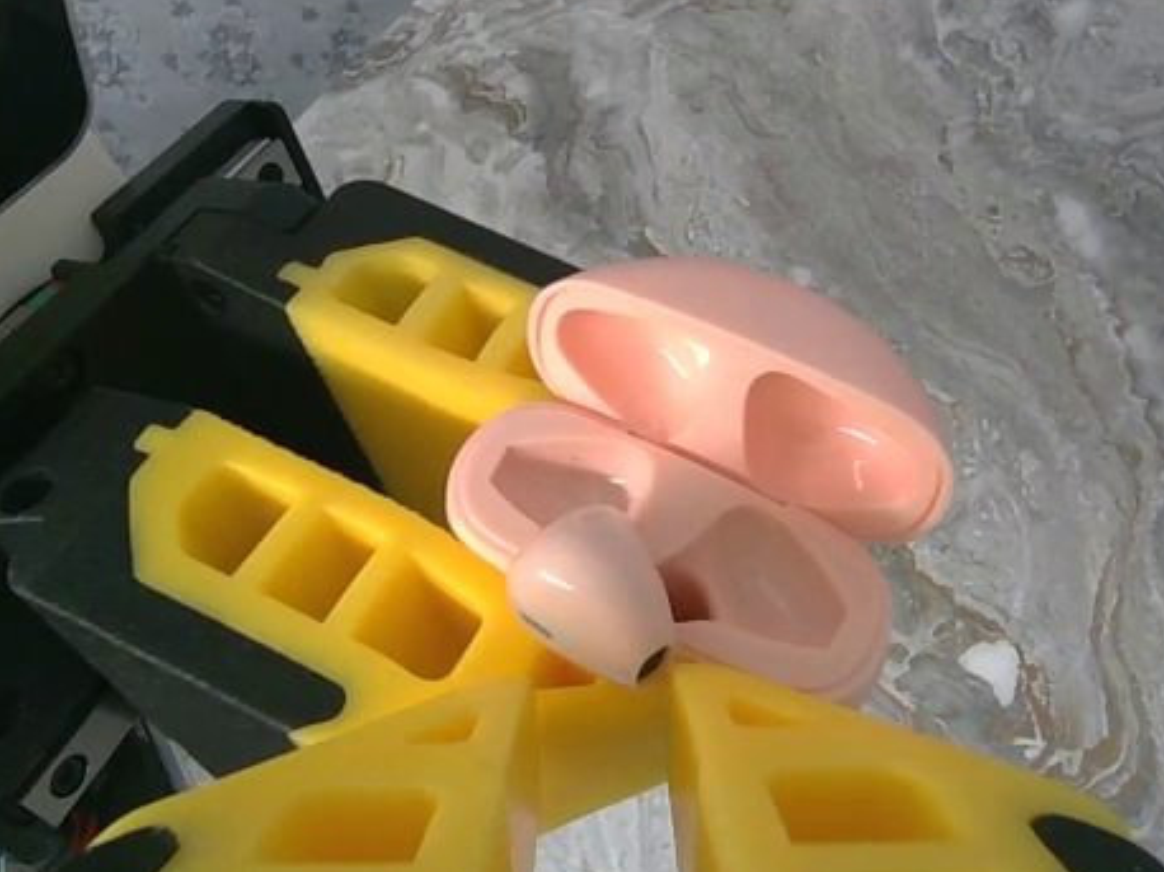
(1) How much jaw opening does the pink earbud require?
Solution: 12 mm
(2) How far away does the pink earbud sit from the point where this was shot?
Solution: 87 mm
